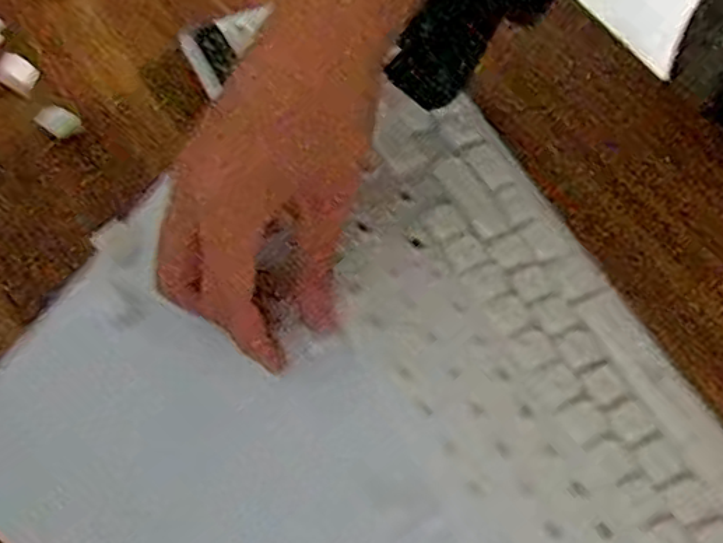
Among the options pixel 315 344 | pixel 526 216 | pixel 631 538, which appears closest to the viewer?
pixel 631 538

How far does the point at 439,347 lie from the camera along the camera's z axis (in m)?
0.36

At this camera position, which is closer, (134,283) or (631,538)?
(631,538)

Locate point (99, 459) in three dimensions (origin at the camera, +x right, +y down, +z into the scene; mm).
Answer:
(-114, 82, 335)

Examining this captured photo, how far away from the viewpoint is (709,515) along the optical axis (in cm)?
32.8

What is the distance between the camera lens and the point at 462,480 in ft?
1.08

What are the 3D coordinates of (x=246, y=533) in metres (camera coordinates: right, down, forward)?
(-0.047, 0.108, 0.322)

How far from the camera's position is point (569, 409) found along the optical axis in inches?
13.63

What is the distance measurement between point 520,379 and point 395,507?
0.08m

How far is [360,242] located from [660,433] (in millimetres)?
157

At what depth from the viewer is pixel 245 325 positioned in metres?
0.35

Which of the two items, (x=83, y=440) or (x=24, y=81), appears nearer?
(x=83, y=440)

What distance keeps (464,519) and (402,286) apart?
0.11 m

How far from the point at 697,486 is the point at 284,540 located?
173mm

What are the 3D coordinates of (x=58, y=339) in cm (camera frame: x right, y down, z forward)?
(-14.4, 3.2, 36.4)

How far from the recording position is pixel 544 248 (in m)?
0.38

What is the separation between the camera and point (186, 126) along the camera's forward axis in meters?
0.41

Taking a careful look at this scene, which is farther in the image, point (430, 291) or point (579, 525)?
point (430, 291)

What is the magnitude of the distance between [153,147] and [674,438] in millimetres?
284

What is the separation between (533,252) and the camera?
1.255ft

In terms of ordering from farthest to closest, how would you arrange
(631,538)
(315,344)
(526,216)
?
1. (526,216)
2. (315,344)
3. (631,538)

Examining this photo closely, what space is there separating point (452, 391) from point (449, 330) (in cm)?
2.9

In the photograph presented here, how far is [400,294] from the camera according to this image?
1.206 feet
